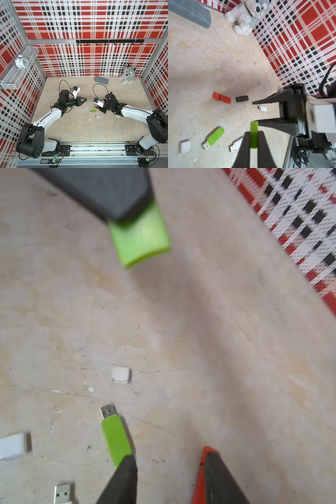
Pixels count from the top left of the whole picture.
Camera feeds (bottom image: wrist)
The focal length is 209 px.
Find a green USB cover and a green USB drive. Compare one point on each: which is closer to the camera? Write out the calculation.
Green USB cover: pixel (142, 239), depth: about 6.9 cm
Green USB drive: pixel (116, 438), depth: about 20.1 cm
Compare the depths: 6.9 < 20.1
Closer to the camera: green USB cover
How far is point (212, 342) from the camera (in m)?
0.298
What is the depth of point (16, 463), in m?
0.178
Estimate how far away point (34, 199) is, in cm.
31.5
